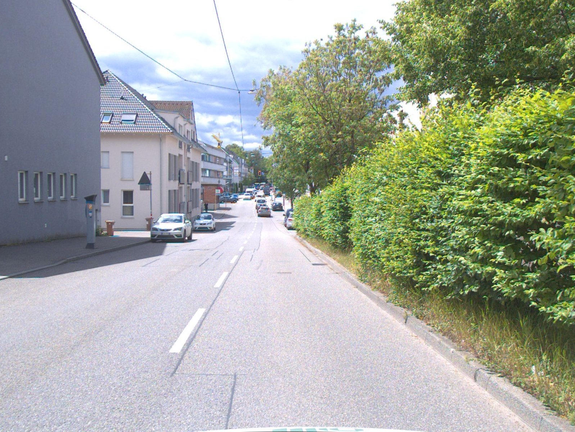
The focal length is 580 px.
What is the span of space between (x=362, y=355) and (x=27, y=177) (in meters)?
21.6

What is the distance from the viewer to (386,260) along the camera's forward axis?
9.87m

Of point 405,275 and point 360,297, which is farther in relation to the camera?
point 360,297

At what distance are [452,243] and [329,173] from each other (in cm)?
2328

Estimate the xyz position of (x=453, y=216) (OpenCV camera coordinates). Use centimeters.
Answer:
(191, 1, 669)

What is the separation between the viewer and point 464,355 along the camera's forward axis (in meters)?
6.14

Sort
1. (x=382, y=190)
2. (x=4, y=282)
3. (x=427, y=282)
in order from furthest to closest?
(x=4, y=282) → (x=382, y=190) → (x=427, y=282)

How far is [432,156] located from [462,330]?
211cm

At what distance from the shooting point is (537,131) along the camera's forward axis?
16.3 ft

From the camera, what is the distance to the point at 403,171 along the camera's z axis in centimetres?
852

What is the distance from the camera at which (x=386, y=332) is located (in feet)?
25.4

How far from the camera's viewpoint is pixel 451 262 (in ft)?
23.9

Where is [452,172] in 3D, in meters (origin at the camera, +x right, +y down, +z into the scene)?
(1.92, -0.48, 6.72)

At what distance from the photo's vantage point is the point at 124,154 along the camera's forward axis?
46.7 meters

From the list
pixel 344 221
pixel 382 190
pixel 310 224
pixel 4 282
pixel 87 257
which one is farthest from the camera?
pixel 310 224

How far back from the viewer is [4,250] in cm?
2090

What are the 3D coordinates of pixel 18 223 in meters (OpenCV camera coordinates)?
(-10.76, 0.26, 23.19)

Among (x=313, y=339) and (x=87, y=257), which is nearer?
(x=313, y=339)

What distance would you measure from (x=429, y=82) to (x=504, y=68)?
3900mm

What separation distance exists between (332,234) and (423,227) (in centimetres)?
1190

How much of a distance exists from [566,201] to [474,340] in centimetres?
240

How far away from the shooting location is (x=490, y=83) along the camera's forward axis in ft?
39.2
